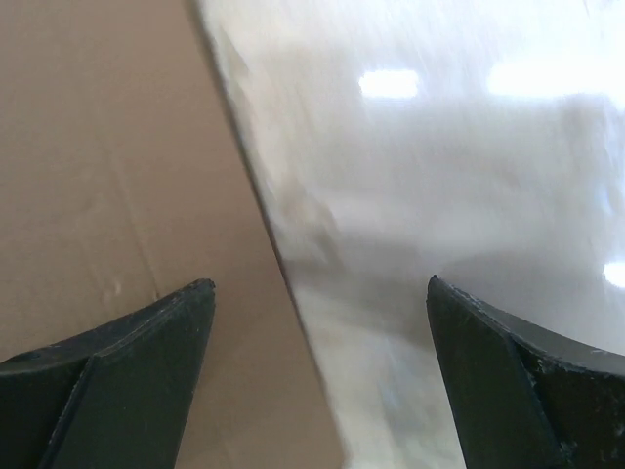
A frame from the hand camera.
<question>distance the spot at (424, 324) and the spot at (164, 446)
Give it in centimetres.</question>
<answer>10.3 cm.</answer>
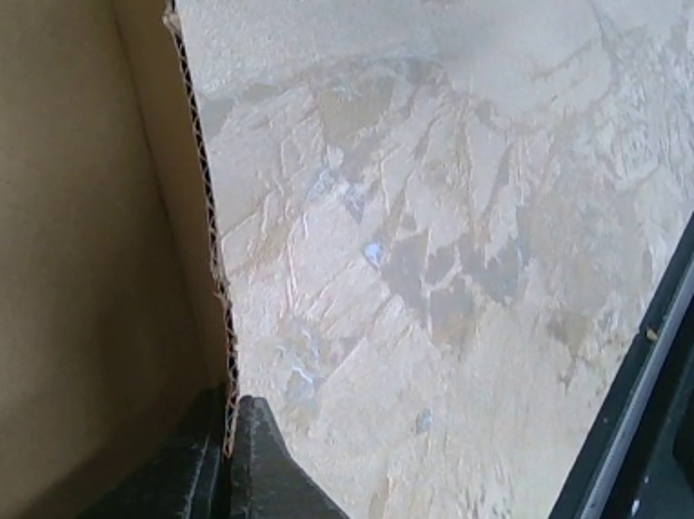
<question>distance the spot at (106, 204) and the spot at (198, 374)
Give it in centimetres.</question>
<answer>4.4 cm.</answer>
